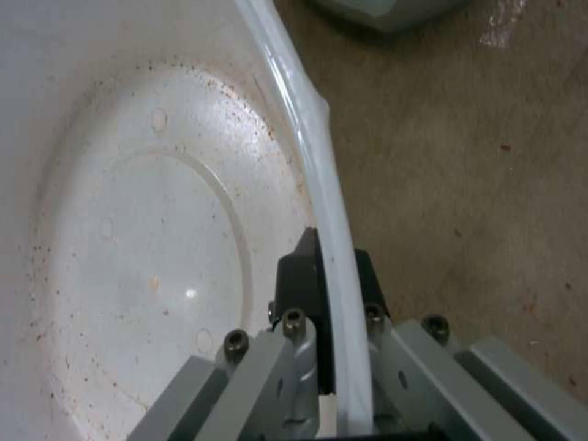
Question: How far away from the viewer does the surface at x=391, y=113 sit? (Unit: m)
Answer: Close to 0.622m.

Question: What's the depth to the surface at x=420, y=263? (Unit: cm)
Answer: Depth: 62.7cm.

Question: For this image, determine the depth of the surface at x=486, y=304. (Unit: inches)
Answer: I'd estimate 23.6in.

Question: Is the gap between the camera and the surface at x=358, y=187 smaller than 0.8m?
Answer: Yes

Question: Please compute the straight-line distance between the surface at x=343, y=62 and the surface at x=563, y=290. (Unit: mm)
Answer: roughly 543mm

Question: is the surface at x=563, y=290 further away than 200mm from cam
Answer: Yes

